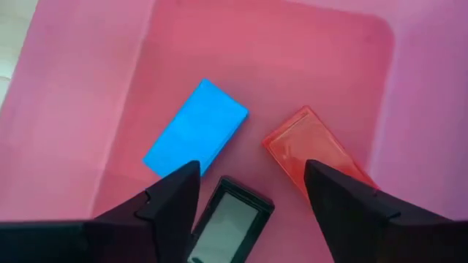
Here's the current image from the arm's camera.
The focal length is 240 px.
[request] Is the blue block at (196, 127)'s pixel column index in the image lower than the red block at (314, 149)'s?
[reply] Yes.
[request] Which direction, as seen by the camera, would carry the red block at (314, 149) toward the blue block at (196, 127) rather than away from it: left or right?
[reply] Left.
